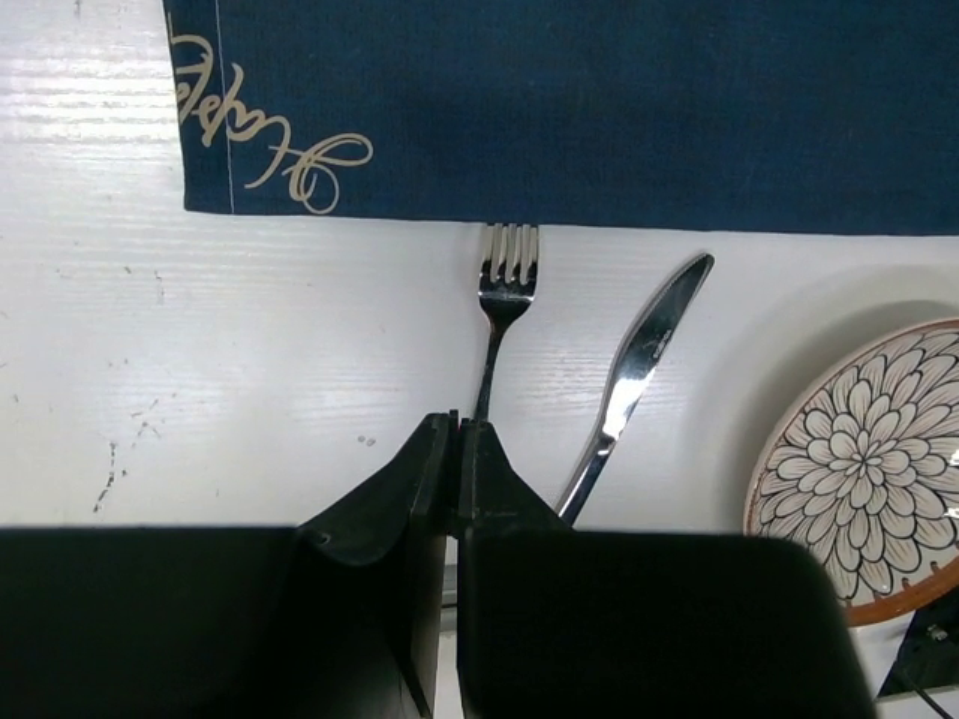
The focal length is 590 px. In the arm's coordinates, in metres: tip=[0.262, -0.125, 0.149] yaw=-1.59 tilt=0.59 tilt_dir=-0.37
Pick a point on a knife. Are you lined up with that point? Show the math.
Knife: pixel (645, 345)
Going straight down, the gripper lands at: (403, 306)
Gap right in the image ≈ 0.126 m
Gap up in the image ≈ -0.026 m
Image right, in the arm's axes = (cos(yaw), sin(yaw)) = (cos(-1.59), sin(-1.59)) = (-0.019, -1.000)
Image up, in the arm's axes = (-sin(yaw), cos(yaw)) = (1.000, -0.019)
Move = gap right · image right + gap up · image up = 0.126 · (-0.019, -1.000) + (-0.026) · (1.000, -0.019) = (-0.028, -0.126) m
Target = tip + move = (0.262, -0.125) + (-0.028, -0.126) = (0.234, -0.251) m
Distance to move = √((-0.028)² + (-0.126)²) = 0.129 m
Lined up (within 0.02 m)? 0.129 ≥ 0.02, so no
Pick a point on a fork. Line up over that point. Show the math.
Fork: pixel (511, 246)
Going straight down, the gripper lands at: (403, 306)
Gap right in the image ≈ 0.051 m
Gap up in the image ≈ 0.028 m
Image right, in the arm's axes = (cos(yaw), sin(yaw)) = (cos(-1.59), sin(-1.59)) = (-0.019, -1.000)
Image up, in the arm's axes = (-sin(yaw), cos(yaw)) = (1.000, -0.019)
Move = gap right · image right + gap up · image up = 0.051 · (-0.019, -1.000) + 0.028 · (1.000, -0.019) = (0.027, -0.052) m
Target = tip + move = (0.262, -0.125) + (0.027, -0.052) = (0.289, -0.177) m
Distance to move = √(0.027² + (-0.052)²) = 0.059 m
Lined up to begin with (within 0.02 m)? 0.059 ≥ 0.02, so no
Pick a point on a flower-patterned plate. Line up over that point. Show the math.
Flower-patterned plate: pixel (857, 472)
Going straight down, the gripper lands at: (403, 306)
Gap right in the image ≈ 0.278 m
Gap up in the image ≈ -0.117 m
Image right, in the arm's axes = (cos(yaw), sin(yaw)) = (cos(-1.59), sin(-1.59)) = (-0.019, -1.000)
Image up, in the arm's axes = (-sin(yaw), cos(yaw)) = (1.000, -0.019)
Move = gap right · image right + gap up · image up = 0.278 · (-0.019, -1.000) + (-0.117) · (1.000, -0.019) = (-0.122, -0.276) m
Target = tip + move = (0.262, -0.125) + (-0.122, -0.276) = (0.140, -0.401) m
Distance to move = √((-0.122)² + (-0.276)²) = 0.302 m
Lined up to begin with (within 0.02 m)? 0.302 ≥ 0.02, so no
